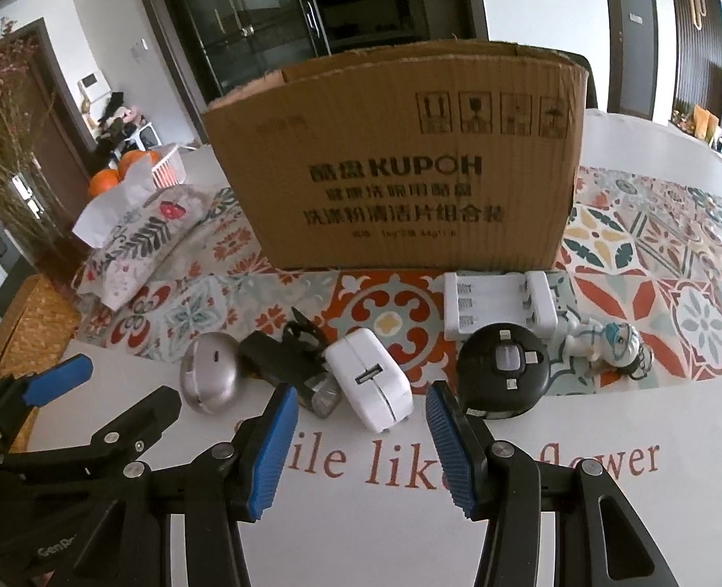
Query: what depth is point [607, 151] at
Result: 323 millimeters
Query: Which is at less depth: point [568, 219] or the small white figurine?
Result: The small white figurine
Query: Could you estimate how far the white battery charger is from the camera?
Result: 197 millimeters
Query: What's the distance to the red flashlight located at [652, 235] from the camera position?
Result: Not in view
Query: Distance between the silver oval case located at [209, 381] and point [399, 430] please
Result: 122 millimeters
Query: camera to point [459, 423] distance pls
Result: 86 millimeters
